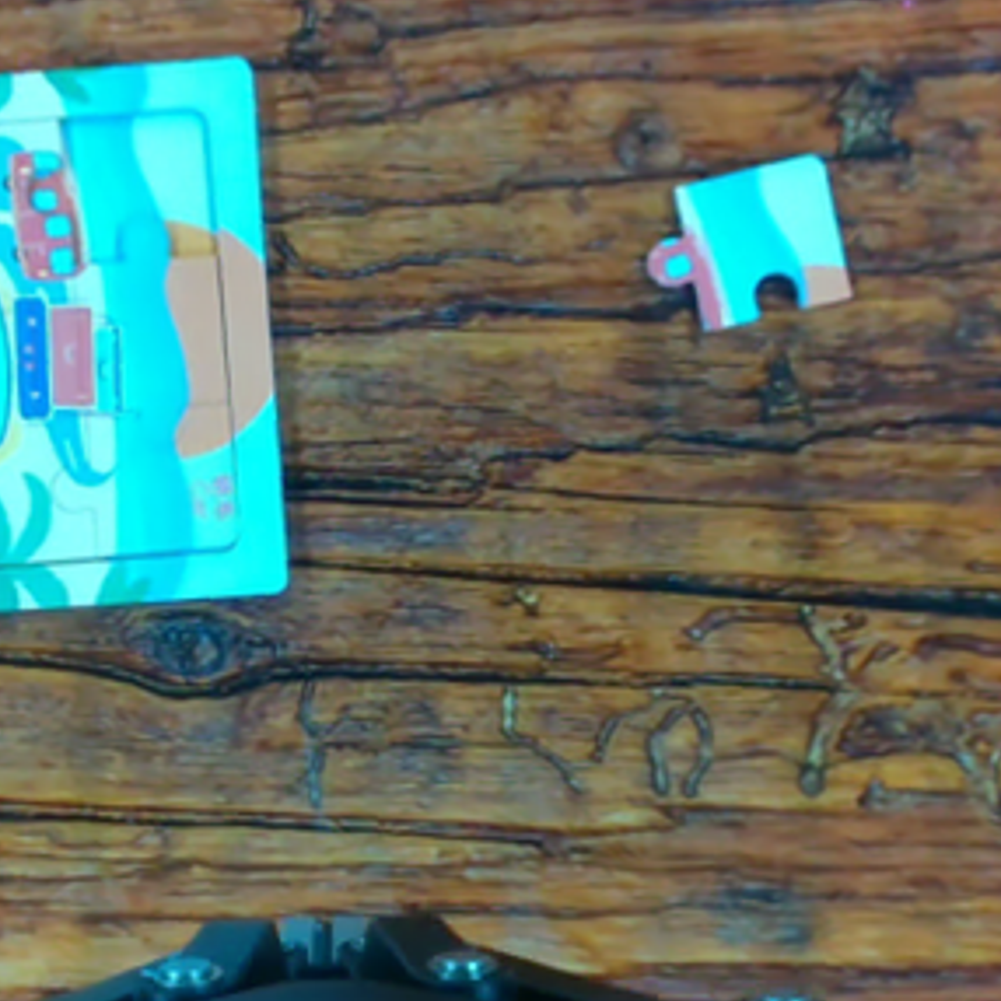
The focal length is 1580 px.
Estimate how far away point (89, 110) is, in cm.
43.7
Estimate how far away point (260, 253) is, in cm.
43.9
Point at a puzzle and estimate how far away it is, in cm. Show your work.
Position in the image: (761, 232)
Opposite edges: (649, 270), (839, 224)
Size in pixels = √((839 - 649)² + (270 - 224)²) = 195 px
Real size ≈ 5.3 cm
Distance from the camera = focal length × real size / size in pixels = 1580 × 5.3 / 195 = 42.9 cm
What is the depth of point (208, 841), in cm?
44.9
